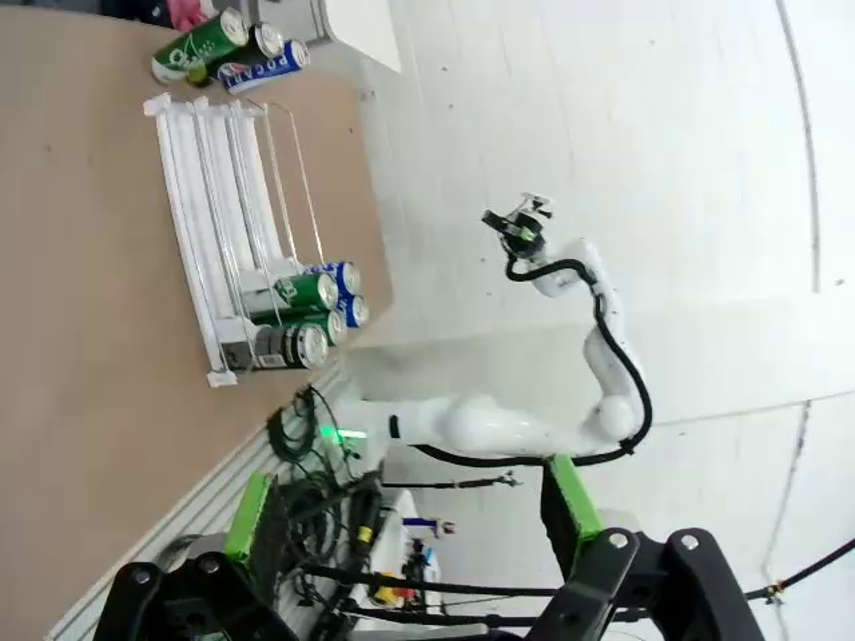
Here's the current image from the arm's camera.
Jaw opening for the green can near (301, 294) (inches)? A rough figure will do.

The span of the green can near (301, 294) from edge to edge is 2 in.

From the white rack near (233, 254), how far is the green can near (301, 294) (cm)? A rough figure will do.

The white rack near (233, 254) and the green can near (301, 294) are 13 cm apart.

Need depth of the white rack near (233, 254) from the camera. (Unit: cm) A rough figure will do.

The camera is separated from the white rack near (233, 254) by 64 cm.

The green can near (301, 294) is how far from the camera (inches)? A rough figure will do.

Looking through the camera, the green can near (301, 294) is about 24 in away.

